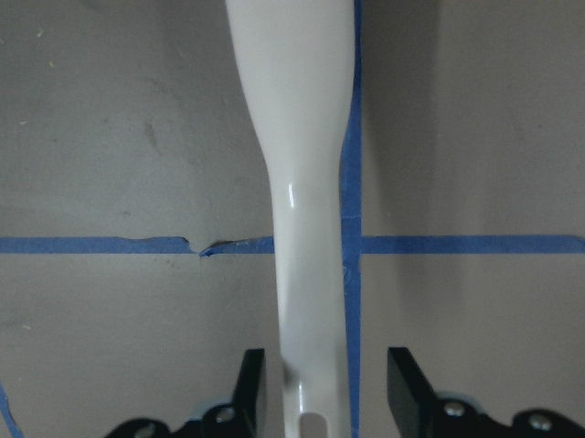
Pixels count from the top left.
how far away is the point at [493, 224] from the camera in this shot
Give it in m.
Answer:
About 0.199 m.
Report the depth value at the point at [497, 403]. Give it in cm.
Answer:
About 24.4 cm.
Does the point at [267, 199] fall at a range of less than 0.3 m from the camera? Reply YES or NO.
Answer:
YES.
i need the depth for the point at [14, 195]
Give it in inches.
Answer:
About 8.7 in.
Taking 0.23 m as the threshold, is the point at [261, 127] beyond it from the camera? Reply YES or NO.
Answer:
NO.
